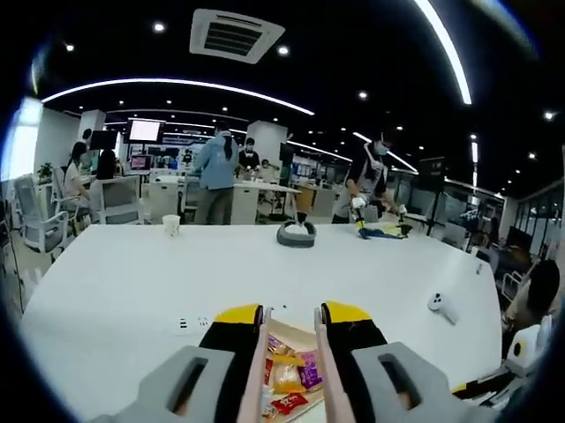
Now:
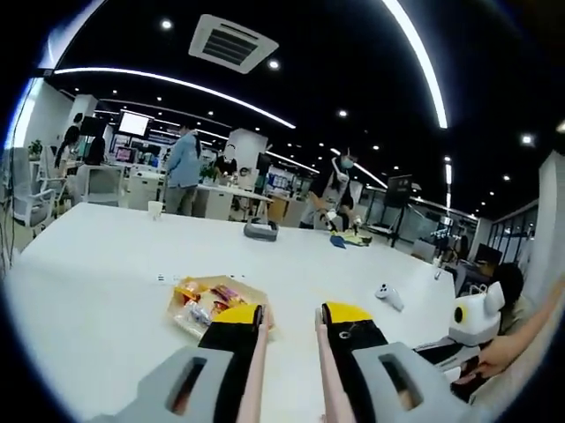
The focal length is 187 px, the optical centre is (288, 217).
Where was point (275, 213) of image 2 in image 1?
[303, 203]
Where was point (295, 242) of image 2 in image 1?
[333, 244]
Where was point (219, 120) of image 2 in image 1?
[234, 115]
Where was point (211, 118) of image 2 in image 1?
[226, 114]
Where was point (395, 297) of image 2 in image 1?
[449, 308]
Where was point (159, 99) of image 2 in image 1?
[169, 102]
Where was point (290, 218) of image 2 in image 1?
[318, 207]
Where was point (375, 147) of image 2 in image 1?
[399, 128]
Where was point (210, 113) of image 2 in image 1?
[224, 109]
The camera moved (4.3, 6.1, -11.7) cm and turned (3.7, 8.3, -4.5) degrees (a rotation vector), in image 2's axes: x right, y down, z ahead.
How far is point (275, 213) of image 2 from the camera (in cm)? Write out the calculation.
Same point in image 1: (303, 203)
Lens distortion: small
Without the rotation = (303, 203) rotated by (-3.7, -8.3, 4.5) degrees = (276, 215)
Shift in y = 215 - 213 = 2 px, too small to triangulate
Estimated depth ≈ 476.2 cm
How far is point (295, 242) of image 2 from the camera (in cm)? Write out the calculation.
Same point in image 1: (333, 244)
Lens distortion: small
Without the rotation = (333, 244) rotated by (-3.7, -8.3, 4.5) degrees = (303, 258)
Shift in y = 258 - 242 = 16 px
Pixels from centre = 258 - 217 = 41 px
Depth = (focal length · move down - pixels from centre · move ahead) / shift = (187 · 6.1 - 41 · (-11.7)) / 16 = (1140.7 - (-479.7)) / 16 = 1620.4 / 16 = 101.3 cm
